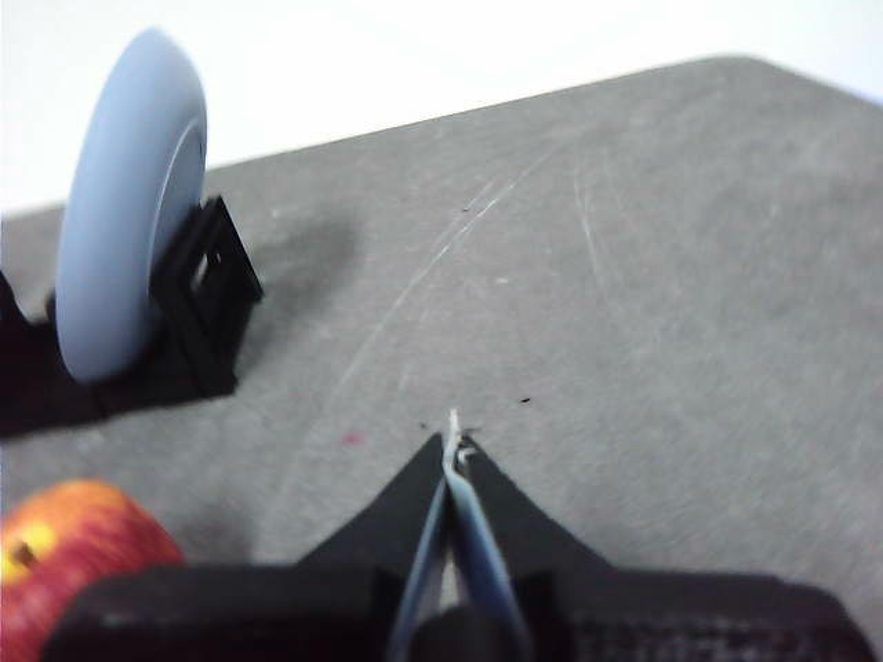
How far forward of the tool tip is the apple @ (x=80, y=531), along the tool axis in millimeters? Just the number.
56
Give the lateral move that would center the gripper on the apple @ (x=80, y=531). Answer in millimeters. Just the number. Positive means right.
-125
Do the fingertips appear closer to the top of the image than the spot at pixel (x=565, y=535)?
yes
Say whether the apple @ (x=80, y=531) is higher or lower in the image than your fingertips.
lower
